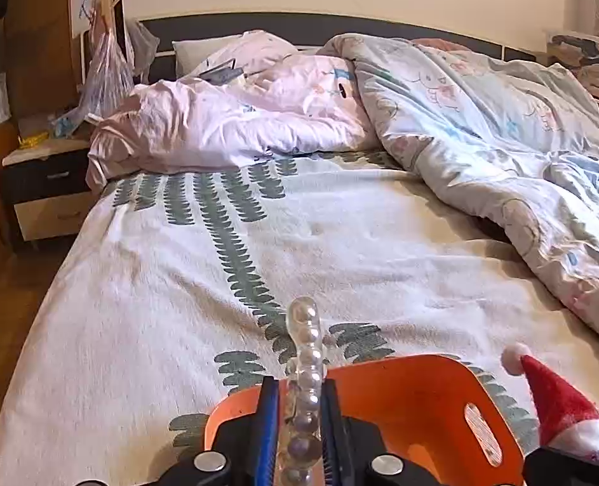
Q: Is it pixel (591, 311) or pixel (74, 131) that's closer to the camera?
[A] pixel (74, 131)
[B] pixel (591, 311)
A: B
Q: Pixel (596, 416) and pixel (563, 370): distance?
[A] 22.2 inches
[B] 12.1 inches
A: B
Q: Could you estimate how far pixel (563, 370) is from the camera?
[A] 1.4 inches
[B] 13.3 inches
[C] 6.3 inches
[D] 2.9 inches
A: B
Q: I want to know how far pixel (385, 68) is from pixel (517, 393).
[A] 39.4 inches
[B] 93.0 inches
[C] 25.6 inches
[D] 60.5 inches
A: A
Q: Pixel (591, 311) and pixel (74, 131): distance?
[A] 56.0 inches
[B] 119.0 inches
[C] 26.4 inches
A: A
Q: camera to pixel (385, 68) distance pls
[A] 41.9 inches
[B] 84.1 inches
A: A
